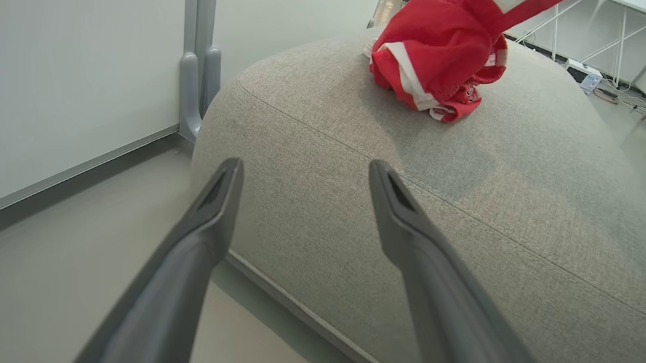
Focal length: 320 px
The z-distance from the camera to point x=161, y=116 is 23.5 in.
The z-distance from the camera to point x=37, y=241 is 17.8 in.
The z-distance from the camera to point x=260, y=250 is 15.3 in.
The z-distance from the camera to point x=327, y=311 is 15.0 in.
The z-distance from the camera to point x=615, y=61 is 110.9 in.
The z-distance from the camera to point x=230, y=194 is 3.5 in.
